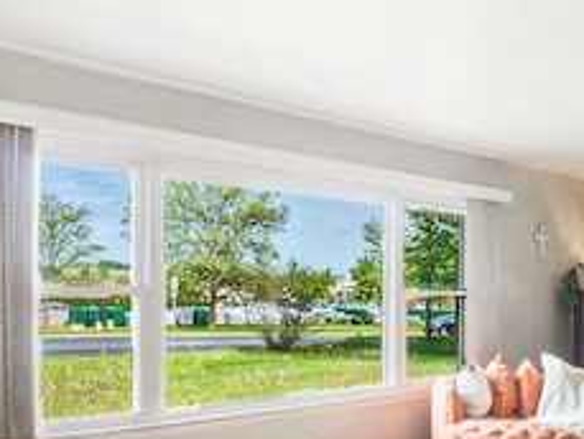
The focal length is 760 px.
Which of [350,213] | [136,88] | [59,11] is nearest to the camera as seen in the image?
[59,11]

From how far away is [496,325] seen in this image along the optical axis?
5.87 m

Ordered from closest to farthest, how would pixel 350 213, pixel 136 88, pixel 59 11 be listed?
pixel 59 11
pixel 136 88
pixel 350 213

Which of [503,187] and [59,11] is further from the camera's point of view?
[503,187]

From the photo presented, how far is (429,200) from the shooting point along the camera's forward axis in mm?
5598

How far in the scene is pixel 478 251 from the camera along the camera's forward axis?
5.78 m

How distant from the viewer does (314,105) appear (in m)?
4.68

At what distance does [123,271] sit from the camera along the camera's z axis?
4198 mm

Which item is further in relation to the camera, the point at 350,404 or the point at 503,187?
the point at 503,187

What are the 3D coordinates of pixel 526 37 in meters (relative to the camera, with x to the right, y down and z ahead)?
(1.06, -0.80, 3.36)

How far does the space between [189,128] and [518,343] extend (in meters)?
3.33

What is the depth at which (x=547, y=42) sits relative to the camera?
3.40 m

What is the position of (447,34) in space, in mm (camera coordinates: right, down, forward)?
(703, -802, 3384)

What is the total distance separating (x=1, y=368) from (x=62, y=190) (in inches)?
38.3

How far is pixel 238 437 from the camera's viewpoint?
439cm

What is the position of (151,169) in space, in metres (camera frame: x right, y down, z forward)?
(-0.70, -0.24, 4.28)

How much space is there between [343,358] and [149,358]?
1463 mm

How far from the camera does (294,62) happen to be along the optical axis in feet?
12.8

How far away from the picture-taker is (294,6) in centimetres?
319

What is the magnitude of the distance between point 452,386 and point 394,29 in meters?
2.54

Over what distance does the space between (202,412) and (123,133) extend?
155 centimetres

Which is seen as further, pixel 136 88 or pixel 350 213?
pixel 350 213

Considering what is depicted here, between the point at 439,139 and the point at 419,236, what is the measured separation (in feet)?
2.38
